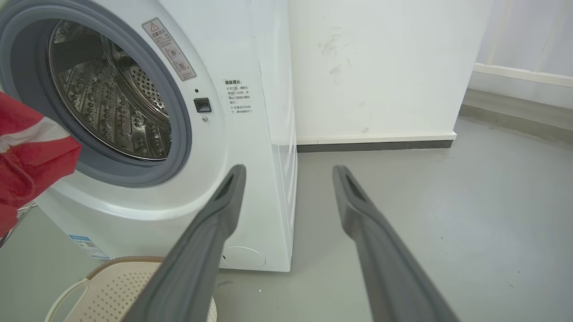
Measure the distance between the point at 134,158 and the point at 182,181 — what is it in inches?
7.44

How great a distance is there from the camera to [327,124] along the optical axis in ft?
3.242

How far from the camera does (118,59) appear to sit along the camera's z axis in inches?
28.11

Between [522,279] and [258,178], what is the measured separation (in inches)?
27.95

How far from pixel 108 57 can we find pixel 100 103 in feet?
0.525

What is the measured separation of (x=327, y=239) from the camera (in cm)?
67.9

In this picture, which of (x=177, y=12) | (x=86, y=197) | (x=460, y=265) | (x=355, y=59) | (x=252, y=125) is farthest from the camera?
(x=355, y=59)

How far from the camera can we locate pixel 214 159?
39.9 cm

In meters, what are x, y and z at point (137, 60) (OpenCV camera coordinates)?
(-0.206, -0.137, 0.303)

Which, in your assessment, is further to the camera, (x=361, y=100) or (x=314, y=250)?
(x=361, y=100)

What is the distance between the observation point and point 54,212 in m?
0.524

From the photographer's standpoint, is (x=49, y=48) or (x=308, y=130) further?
(x=308, y=130)

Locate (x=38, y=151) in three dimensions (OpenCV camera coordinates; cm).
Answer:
(-33.0, -0.9, 28.1)

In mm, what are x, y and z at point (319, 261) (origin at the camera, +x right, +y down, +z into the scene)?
(98, 292, 623)

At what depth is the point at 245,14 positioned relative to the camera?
0.817ft

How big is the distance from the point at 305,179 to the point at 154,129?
1.954ft

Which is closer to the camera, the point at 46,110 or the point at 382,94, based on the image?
the point at 46,110

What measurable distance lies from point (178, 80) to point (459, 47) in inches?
36.10

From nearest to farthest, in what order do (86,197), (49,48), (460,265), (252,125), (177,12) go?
1. (177,12)
2. (252,125)
3. (49,48)
4. (86,197)
5. (460,265)

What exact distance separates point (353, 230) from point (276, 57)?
400mm

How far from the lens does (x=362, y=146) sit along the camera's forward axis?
102.1cm

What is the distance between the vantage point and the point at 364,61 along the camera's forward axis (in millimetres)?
817

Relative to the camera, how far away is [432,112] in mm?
890
